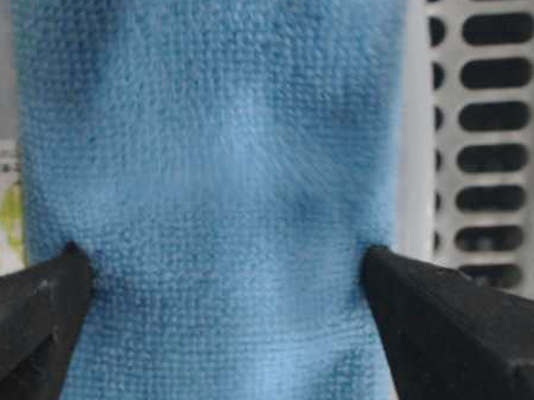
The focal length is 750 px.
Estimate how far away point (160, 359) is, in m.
0.158
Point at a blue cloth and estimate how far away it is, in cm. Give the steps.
Position in the image: (202, 340)
Endpoints: (27, 224), (392, 224)
Size in the image = 392 - 27 = 365 px
True size ≈ 7.7 cm
Depth = focal length · true size / size in the image = 750 · 7.7 / 365 = 15.8 cm
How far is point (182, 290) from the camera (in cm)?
15.6
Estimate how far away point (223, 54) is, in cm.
15.0
